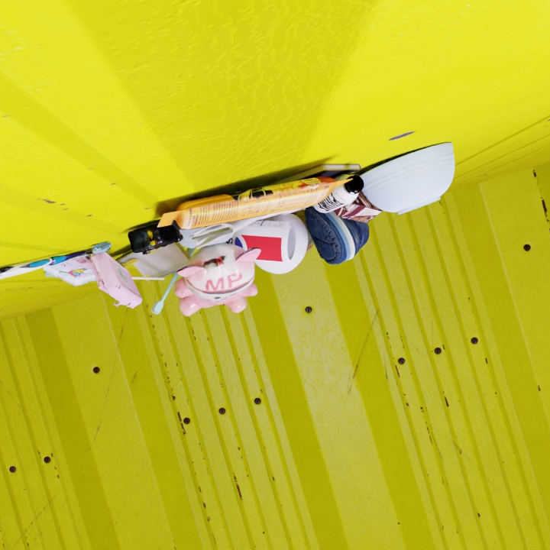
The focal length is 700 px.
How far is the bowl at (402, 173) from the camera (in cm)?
106.9
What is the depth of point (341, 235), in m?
1.142
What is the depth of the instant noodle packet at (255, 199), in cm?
86.3
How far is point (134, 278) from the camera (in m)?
1.278
